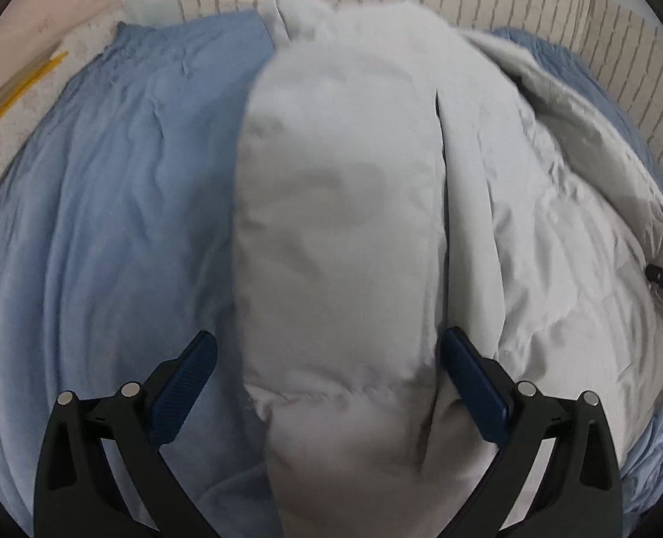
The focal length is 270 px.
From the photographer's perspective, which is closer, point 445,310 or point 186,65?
point 445,310

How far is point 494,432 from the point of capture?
5.9 centimetres

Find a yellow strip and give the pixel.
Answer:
[15,95]

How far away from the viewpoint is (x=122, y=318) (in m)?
0.135

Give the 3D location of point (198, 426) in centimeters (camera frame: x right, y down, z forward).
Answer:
(-6.6, 8.0, 10.8)

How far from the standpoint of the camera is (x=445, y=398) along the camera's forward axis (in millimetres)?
90

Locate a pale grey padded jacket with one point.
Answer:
[341, 223]

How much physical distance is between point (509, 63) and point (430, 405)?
0.392m

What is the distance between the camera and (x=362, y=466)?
0.081 m

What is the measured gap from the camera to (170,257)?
6.21 inches

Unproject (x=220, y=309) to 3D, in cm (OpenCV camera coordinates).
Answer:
(-6.2, 2.3, 14.3)

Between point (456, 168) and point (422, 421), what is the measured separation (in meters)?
0.110

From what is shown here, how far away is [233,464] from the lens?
0.328ft

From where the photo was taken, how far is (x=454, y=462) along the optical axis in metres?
0.076

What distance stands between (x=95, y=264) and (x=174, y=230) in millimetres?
77

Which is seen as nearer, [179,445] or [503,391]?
[503,391]

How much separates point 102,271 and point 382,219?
19.7cm

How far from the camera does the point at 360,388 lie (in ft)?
0.300

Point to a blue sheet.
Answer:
[107, 205]
